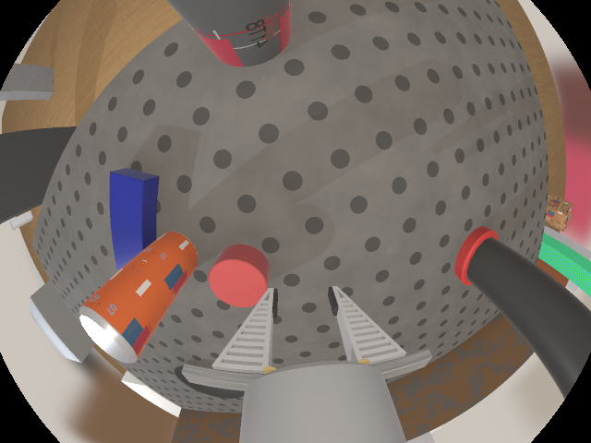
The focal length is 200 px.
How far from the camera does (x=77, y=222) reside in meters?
0.180

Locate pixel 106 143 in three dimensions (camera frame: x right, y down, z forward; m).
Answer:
(-0.223, -0.092, 0.150)

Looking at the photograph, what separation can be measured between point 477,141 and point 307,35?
227mm

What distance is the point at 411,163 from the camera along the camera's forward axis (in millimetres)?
172

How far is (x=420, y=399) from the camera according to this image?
25.2 centimetres

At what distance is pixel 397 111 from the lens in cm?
15.5

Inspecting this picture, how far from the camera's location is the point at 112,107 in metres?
0.136

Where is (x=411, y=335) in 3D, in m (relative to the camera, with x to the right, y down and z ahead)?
(0.197, 0.193, 0.263)

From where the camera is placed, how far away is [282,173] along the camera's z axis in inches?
6.83

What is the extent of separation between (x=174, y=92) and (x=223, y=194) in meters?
0.117

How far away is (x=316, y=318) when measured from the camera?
0.233 m

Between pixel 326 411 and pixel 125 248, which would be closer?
pixel 326 411

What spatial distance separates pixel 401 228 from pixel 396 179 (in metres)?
0.054

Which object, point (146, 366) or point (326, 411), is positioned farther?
point (146, 366)

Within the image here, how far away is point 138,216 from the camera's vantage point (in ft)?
0.501

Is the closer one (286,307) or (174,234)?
(174,234)

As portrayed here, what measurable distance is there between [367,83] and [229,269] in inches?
8.32
